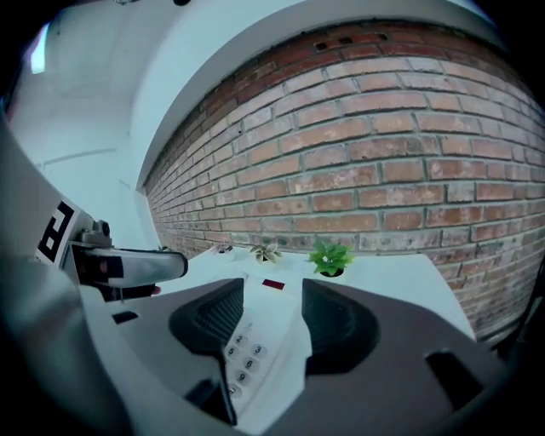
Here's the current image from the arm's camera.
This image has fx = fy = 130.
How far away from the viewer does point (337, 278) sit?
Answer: 20.4 centimeters
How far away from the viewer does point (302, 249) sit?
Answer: 38.5 centimeters
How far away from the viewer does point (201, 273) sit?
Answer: 35.8 centimeters
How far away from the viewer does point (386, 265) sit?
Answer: 23.6 centimeters
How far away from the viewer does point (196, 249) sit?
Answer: 78.8 centimeters
